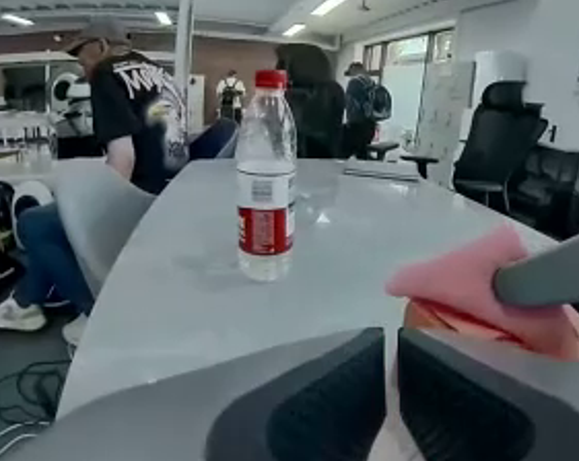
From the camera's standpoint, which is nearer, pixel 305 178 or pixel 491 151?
pixel 305 178

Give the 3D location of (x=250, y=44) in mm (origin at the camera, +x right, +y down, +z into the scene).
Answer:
(-855, -3259, 5101)

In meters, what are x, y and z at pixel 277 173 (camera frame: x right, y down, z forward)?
(-0.014, -0.056, 0.317)

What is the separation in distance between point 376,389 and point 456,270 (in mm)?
102

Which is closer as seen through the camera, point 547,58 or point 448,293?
point 448,293

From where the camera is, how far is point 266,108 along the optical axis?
11.78 inches

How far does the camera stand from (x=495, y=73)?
2.448 metres

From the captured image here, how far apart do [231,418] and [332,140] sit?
1.293m

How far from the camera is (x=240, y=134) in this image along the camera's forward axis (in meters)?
0.314

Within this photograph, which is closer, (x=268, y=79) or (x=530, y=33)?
(x=268, y=79)

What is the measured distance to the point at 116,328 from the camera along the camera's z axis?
28.9 cm

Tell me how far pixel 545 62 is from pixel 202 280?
3.573 meters

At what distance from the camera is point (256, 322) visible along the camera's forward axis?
0.994 ft

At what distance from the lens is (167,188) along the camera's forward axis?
67.6 cm

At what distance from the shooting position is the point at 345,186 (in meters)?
0.729

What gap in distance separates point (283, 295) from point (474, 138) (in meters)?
1.651

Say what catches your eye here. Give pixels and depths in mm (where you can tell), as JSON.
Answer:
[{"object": "water bottle", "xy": [266, 182]}, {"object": "cloth", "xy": [466, 272], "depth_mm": 165}]

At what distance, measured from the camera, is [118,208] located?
0.674 meters
